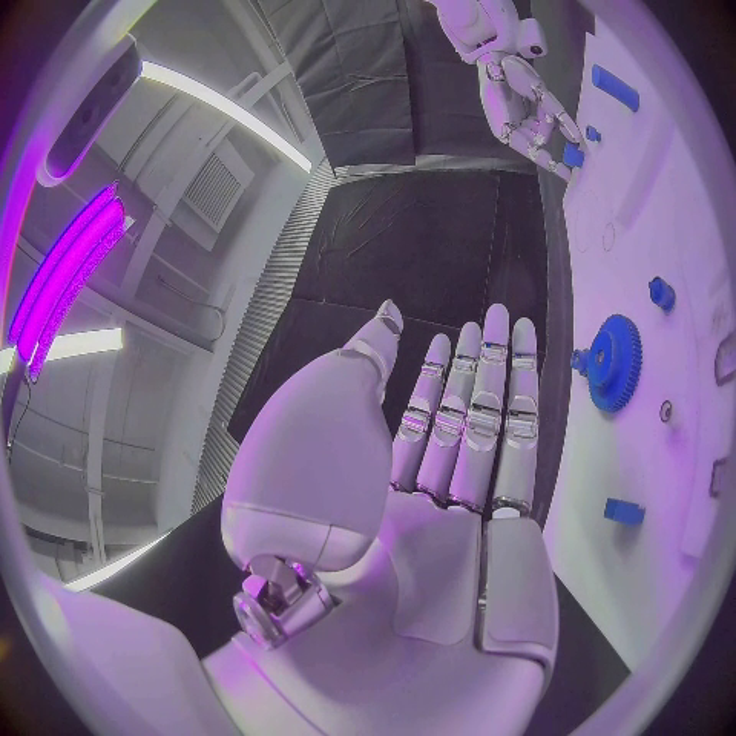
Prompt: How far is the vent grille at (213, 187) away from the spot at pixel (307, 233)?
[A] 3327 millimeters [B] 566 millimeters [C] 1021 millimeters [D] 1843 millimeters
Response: C

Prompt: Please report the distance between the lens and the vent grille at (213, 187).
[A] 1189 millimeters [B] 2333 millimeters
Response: A

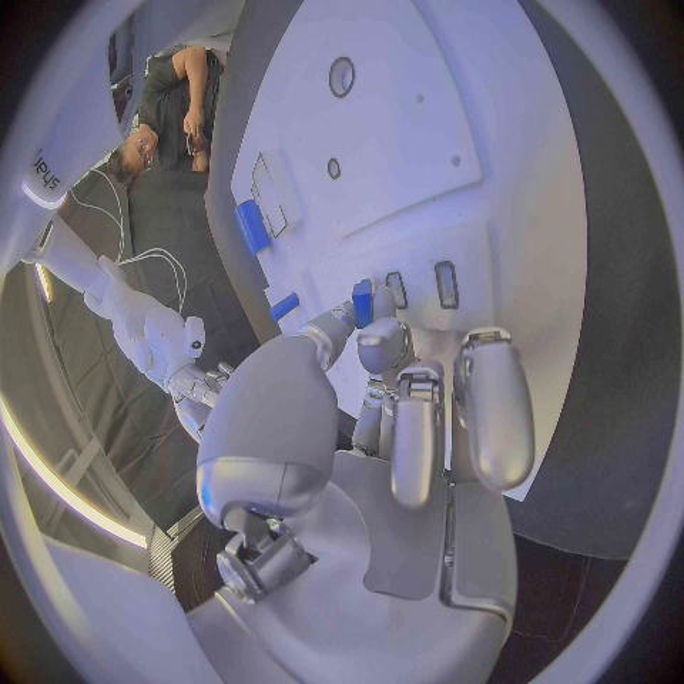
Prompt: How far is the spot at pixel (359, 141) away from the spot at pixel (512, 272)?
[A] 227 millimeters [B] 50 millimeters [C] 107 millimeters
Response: C

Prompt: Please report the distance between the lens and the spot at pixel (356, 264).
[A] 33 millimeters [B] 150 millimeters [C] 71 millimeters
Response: B

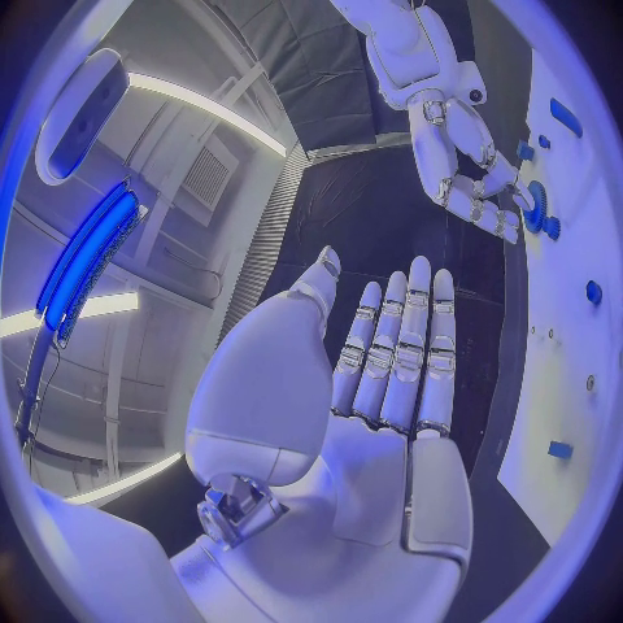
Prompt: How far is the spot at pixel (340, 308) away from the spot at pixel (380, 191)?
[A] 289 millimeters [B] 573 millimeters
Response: B

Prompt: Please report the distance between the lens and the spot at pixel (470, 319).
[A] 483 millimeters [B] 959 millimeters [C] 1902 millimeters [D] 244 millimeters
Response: A

